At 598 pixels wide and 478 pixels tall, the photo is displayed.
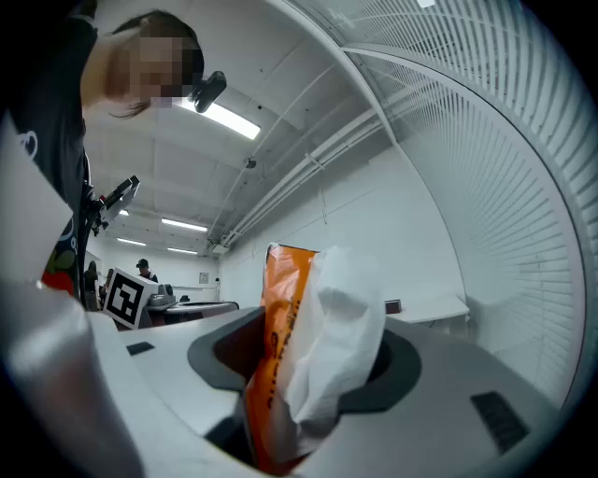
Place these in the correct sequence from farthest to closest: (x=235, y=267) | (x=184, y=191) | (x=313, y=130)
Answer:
(x=235, y=267), (x=184, y=191), (x=313, y=130)

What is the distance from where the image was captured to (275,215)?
10.836ft

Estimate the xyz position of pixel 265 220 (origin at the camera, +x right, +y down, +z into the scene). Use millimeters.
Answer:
(-917, -469, 3616)

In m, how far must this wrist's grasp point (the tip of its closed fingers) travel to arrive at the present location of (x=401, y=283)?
1.63

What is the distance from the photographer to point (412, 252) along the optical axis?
123.0cm

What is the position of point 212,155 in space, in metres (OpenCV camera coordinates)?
(-1.882, -1.778, 2.467)

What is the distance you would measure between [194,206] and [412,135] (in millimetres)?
5132

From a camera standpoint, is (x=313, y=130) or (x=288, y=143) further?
(x=288, y=143)

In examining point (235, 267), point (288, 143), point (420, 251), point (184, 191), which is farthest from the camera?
point (235, 267)

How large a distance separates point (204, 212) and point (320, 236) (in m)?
4.04

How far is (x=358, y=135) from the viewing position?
1452 millimetres

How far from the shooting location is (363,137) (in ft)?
4.80

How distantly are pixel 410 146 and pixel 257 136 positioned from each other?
2.52m

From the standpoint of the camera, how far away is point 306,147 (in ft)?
7.69

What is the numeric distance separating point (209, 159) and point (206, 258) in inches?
231.24

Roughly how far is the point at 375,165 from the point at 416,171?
2.153 feet

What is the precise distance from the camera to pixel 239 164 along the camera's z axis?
111.04 inches

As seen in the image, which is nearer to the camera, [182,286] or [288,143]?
[288,143]

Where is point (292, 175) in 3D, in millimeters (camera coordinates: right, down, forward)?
(-122, -974, 2046)

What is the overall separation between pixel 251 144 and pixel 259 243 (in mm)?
2395

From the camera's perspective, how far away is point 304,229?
249.8 cm

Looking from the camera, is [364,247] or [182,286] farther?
[182,286]

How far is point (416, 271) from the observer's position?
1176mm

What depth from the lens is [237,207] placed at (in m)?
3.70

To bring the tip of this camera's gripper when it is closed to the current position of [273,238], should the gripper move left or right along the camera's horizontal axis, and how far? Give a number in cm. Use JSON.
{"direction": "left", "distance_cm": 63.2}

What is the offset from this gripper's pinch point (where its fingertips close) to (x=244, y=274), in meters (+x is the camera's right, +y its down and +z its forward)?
(-1.802, 1.079, 4.165)

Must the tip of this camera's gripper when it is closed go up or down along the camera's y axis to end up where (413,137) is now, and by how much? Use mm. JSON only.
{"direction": "up", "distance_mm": 817}
